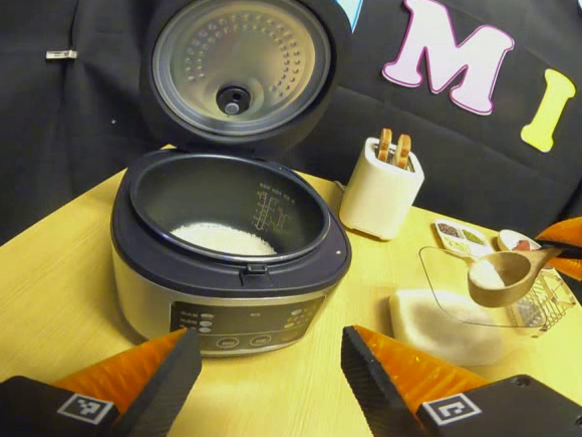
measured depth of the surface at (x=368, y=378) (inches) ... 4.4
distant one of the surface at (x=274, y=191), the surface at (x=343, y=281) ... surface at (x=343, y=281)
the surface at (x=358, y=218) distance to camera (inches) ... 24.3
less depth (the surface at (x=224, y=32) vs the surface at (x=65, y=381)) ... surface at (x=65, y=381)
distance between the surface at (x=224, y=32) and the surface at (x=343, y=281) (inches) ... 16.7
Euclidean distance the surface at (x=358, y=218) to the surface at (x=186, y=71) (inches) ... 17.2
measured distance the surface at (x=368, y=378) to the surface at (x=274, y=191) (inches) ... 12.6
